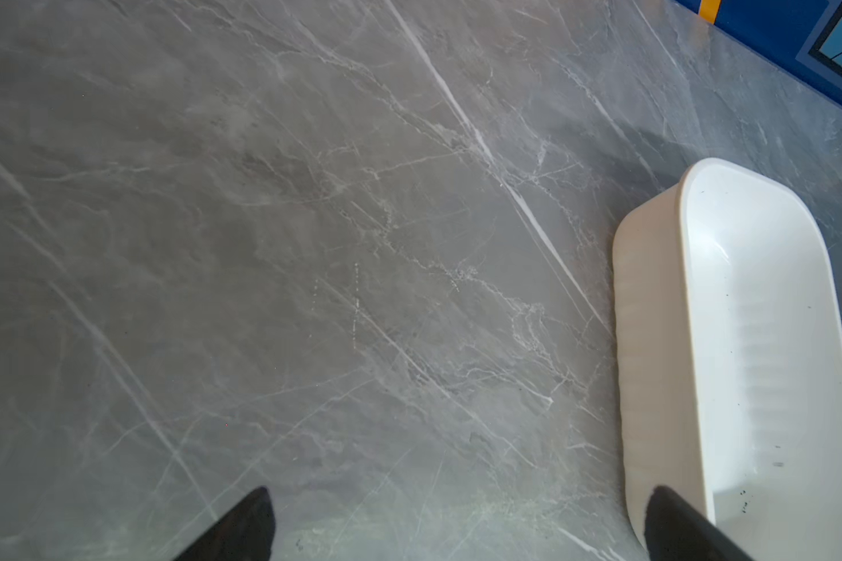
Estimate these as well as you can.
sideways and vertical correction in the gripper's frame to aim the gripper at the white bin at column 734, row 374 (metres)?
right 0.227 m / down 0.113 m
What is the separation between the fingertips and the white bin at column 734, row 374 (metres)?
0.318 m
